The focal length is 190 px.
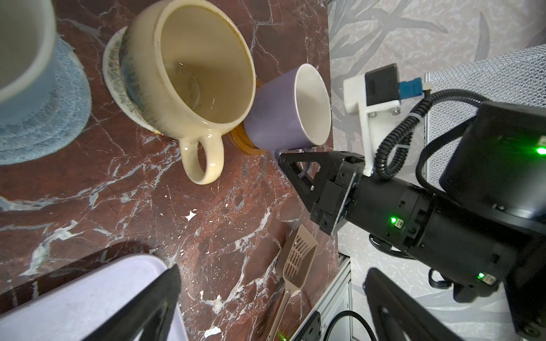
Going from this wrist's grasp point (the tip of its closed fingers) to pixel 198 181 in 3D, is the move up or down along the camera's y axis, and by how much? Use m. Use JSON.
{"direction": "up", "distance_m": 0.041}

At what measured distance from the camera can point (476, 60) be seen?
0.378 m

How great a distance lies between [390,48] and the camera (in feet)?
1.524

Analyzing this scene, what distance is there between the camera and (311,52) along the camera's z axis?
0.425 m

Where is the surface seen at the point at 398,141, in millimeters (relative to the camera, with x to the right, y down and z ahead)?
(106, -22, 161)

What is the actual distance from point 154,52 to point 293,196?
0.321 metres

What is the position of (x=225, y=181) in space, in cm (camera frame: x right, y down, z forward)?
(-6.6, 1.5, 27.0)

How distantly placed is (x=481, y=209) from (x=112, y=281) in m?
0.297

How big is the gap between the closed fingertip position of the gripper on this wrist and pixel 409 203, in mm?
132

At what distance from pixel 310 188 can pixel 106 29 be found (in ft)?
0.791

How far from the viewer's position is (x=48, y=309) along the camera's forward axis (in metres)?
0.149

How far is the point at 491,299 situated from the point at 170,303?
25.81 inches

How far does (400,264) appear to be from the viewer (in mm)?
532

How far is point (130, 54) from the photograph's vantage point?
12.7 centimetres

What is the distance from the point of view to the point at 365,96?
178mm

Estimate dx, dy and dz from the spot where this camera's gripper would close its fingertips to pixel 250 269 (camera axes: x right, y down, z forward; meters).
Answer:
(-0.034, 0.100, 0.216)

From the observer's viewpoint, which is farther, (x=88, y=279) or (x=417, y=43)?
(x=417, y=43)

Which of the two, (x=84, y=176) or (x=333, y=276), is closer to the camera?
(x=84, y=176)

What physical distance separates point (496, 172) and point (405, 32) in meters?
0.475

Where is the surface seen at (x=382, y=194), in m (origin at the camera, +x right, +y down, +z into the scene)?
(0.097, 0.020, 0.168)

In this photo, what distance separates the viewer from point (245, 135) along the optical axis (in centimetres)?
27.5

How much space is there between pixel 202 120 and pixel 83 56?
0.123m

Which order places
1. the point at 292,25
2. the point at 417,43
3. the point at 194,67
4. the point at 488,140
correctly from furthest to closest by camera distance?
the point at 417,43
the point at 292,25
the point at 194,67
the point at 488,140

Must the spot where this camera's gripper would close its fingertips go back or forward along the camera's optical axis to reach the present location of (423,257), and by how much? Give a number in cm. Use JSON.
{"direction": "forward", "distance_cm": 5.9}

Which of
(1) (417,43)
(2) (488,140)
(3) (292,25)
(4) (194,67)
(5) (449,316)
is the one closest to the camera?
(2) (488,140)

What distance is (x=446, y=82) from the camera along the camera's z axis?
359mm

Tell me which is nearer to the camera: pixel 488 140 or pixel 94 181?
pixel 488 140
